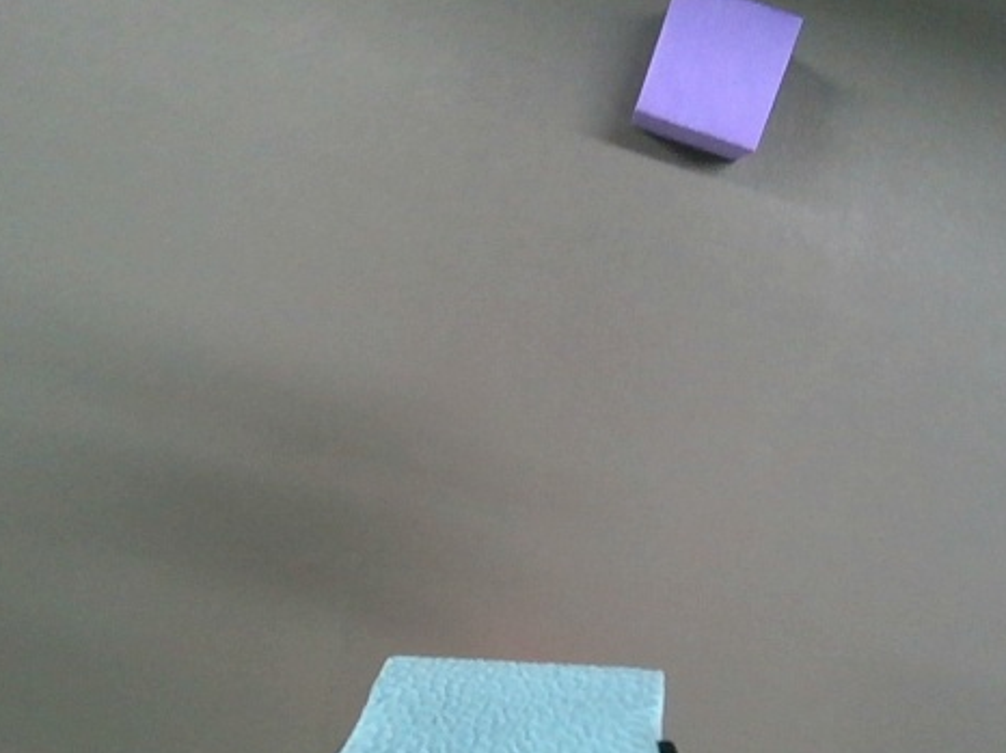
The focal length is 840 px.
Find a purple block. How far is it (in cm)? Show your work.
Pixel: (724, 46)
Edge pixels: (656, 50), (776, 90)
Size in pixels = √((776 − 656)² + (90 − 50)²) = 126 px
Actual size ≈ 6.0 cm
Depth = focal length × actual size ÷ size in pixels = 840 × 6.0 ÷ 126 = 40.0 cm
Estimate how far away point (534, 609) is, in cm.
53.7
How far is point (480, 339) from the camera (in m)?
0.49
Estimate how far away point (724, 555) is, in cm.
51.9
